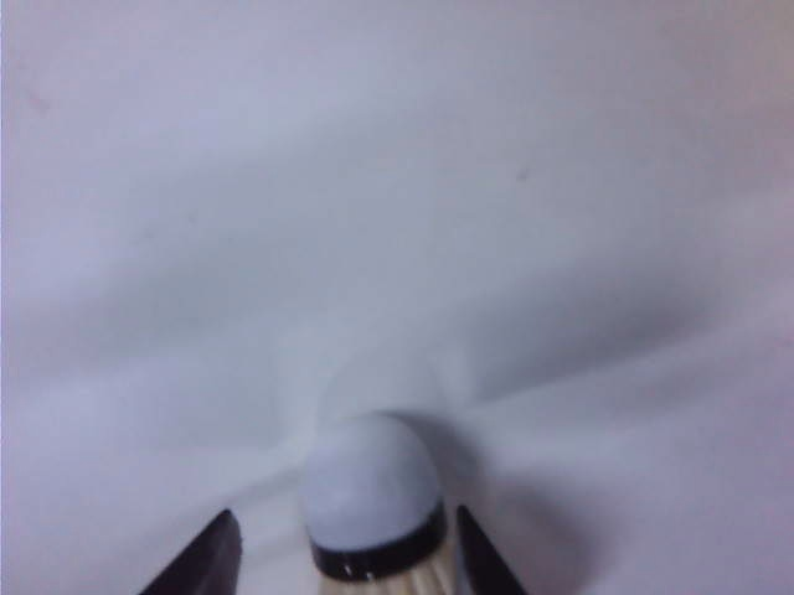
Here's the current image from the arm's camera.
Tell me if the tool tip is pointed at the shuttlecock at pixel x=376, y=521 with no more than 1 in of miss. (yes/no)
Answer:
Yes
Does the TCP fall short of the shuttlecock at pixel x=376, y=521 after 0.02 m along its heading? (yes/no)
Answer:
No
